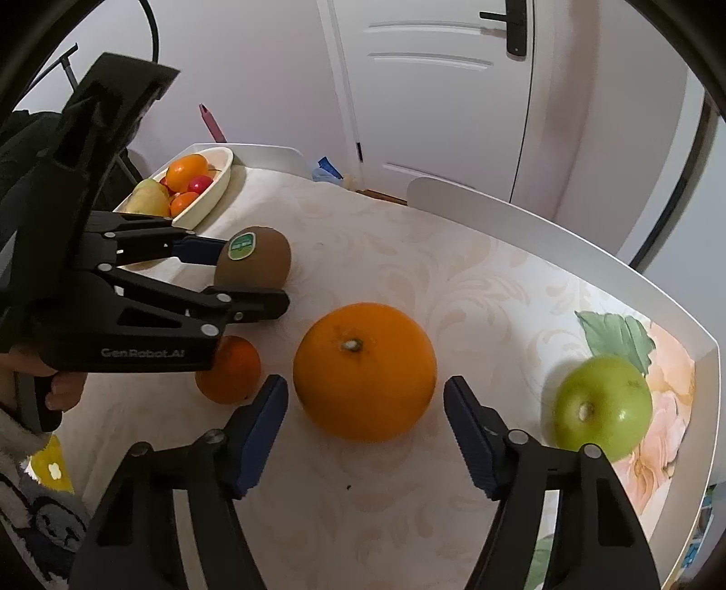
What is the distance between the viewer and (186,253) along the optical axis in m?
0.15

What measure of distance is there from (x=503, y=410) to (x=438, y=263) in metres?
0.10

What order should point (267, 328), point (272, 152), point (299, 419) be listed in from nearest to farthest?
1. point (299, 419)
2. point (267, 328)
3. point (272, 152)

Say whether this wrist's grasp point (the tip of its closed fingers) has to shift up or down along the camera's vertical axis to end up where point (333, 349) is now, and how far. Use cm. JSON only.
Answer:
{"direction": "up", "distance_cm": 2.2}

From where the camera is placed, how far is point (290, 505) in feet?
0.35

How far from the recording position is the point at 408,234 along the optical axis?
185mm

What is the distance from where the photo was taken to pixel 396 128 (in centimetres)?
99.4

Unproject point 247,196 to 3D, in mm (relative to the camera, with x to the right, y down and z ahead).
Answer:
(-118, -113, 248)

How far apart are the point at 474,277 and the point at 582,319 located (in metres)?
0.08

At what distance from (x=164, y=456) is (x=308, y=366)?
0.06 meters

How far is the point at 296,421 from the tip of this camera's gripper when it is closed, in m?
0.04

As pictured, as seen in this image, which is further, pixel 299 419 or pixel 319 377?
pixel 299 419

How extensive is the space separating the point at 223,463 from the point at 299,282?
0.427 ft

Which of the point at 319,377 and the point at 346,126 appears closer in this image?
the point at 319,377

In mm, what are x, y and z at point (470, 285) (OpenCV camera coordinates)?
(63, -14, 157)

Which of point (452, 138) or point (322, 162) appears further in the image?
point (322, 162)

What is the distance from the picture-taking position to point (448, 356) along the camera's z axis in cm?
13.7

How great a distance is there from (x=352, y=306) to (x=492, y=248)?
4.29 inches

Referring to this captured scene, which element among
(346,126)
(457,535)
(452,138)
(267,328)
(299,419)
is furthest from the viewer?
(346,126)

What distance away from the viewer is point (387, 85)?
829mm

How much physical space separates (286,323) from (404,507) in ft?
0.39

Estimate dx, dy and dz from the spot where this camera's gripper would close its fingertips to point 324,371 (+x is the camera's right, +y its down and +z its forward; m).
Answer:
(-0.015, -0.014, -0.031)

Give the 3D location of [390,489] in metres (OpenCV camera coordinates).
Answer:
(0.012, 0.081, 0.107)

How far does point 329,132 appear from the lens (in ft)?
3.51

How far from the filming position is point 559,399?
3.86 inches

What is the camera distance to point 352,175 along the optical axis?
1.34 m

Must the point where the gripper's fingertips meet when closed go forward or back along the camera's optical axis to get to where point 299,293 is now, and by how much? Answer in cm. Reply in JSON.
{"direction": "forward", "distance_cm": 4.3}
